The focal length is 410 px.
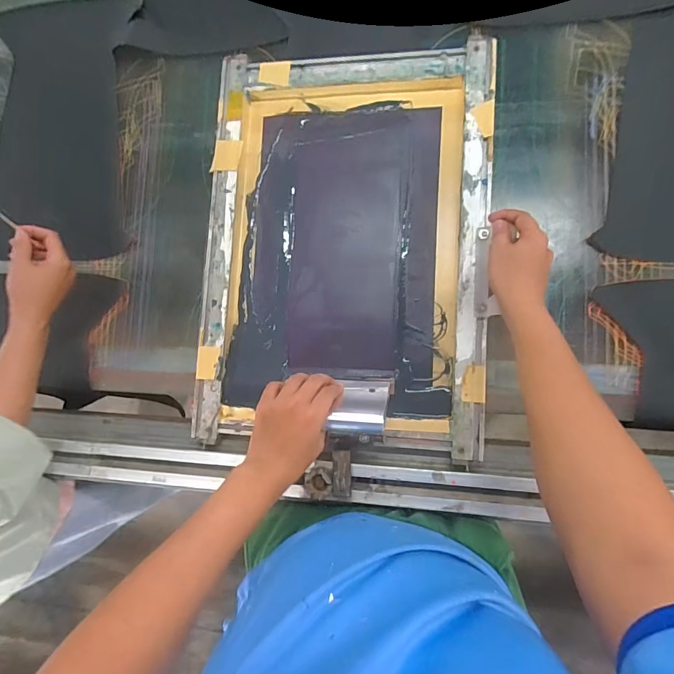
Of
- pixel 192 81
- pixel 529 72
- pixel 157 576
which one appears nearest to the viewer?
pixel 157 576

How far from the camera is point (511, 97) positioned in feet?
1.86

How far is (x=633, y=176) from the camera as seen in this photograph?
0.65 m

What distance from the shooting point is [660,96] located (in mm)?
600

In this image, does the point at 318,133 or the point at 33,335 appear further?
the point at 318,133

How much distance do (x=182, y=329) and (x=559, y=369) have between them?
1.689 feet

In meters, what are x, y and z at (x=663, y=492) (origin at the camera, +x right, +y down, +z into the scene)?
(0.233, 0.111, 0.292)

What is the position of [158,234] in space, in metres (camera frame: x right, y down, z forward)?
(-0.283, -0.163, 0.649)

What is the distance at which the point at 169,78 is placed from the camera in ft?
2.14

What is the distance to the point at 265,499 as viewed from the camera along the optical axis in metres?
0.41

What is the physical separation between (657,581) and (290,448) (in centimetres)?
31.0

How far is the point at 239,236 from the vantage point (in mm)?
615

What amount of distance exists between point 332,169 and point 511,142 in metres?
0.25

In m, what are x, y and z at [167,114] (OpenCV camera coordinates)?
(-0.271, -0.355, 0.654)

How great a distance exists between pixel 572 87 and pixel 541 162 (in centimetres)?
10.9

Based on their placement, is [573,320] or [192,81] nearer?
[573,320]

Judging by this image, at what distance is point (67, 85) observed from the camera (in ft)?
2.23

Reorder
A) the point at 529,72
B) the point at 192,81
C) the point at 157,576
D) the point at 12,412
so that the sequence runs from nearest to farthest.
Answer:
the point at 157,576 < the point at 12,412 < the point at 529,72 < the point at 192,81

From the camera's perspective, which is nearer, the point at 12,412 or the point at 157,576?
the point at 157,576

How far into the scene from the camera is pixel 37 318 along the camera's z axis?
527 mm

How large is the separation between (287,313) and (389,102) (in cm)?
33.7

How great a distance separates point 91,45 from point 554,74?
0.71m

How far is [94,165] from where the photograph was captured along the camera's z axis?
70.2 cm
